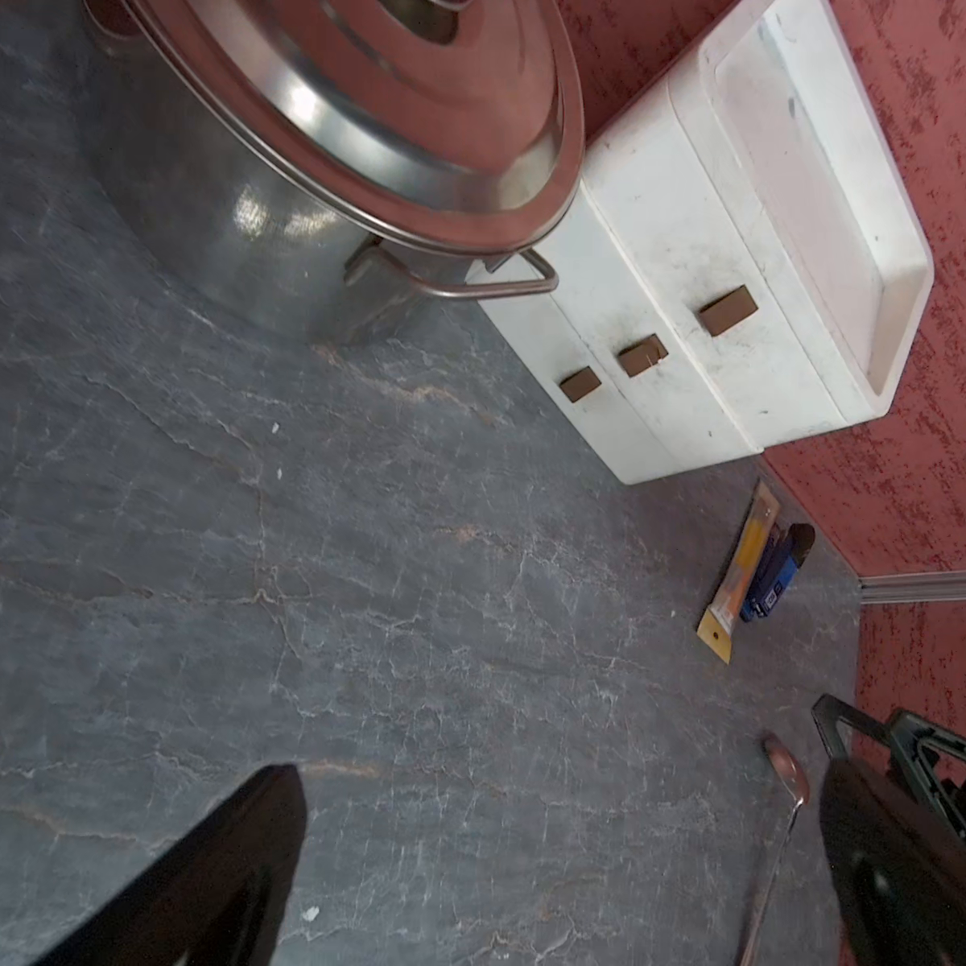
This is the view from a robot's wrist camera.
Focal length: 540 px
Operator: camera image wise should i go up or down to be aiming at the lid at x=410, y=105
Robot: up
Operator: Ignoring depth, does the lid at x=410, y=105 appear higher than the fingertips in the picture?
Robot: yes
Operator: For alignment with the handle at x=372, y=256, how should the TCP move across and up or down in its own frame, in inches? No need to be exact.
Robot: left: 4 in, then up: 2 in
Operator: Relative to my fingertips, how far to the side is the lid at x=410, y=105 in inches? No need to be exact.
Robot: left: 3 in
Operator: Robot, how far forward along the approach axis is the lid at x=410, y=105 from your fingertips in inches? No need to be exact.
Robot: 9 in
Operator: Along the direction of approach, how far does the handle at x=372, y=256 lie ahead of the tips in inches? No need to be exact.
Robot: 9 in
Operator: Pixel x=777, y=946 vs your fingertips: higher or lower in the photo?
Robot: lower
